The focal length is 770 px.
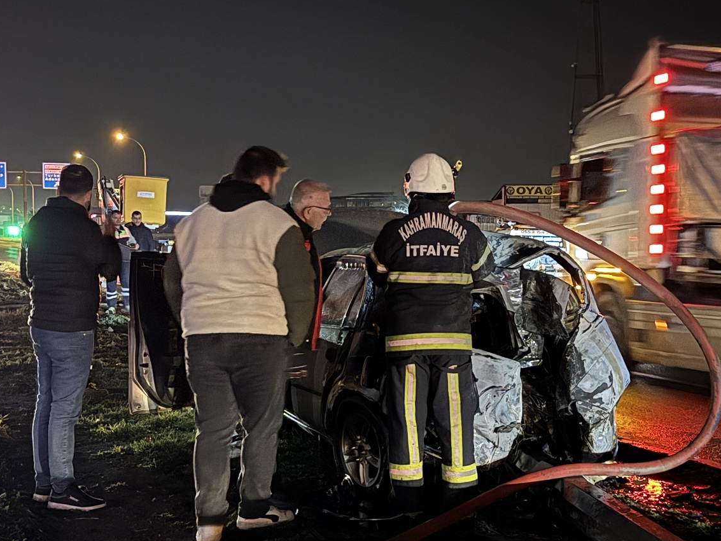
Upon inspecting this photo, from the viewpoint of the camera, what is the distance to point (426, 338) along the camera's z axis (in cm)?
414

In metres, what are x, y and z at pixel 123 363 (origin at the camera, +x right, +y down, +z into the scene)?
(-2.89, 1.14, 9.54)

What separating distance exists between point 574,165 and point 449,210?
6.83 meters

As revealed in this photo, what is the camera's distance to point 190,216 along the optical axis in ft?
13.5

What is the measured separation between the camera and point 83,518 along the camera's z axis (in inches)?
177

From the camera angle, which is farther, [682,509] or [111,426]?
[111,426]

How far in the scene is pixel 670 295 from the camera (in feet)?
14.6

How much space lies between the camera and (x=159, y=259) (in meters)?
5.24

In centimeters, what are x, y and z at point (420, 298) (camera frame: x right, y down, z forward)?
(33, 15, 417)

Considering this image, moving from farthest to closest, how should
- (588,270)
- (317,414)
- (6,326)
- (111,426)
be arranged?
1. (6,326)
2. (588,270)
3. (111,426)
4. (317,414)

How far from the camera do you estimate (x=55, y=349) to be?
453 cm

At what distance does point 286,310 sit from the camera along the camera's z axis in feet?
13.4

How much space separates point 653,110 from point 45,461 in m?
7.20

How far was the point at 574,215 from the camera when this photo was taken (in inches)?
412

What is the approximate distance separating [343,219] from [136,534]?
44.4 ft

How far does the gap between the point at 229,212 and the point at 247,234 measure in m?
0.15

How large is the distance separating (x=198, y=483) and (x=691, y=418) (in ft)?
16.3

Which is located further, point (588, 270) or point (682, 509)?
point (588, 270)

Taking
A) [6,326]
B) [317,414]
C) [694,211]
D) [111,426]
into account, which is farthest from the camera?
[6,326]

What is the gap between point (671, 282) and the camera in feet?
27.4

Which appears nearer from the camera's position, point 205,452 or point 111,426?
point 205,452

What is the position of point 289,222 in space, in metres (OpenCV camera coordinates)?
(-0.37, -0.25, 4.05)

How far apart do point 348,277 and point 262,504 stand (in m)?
1.79
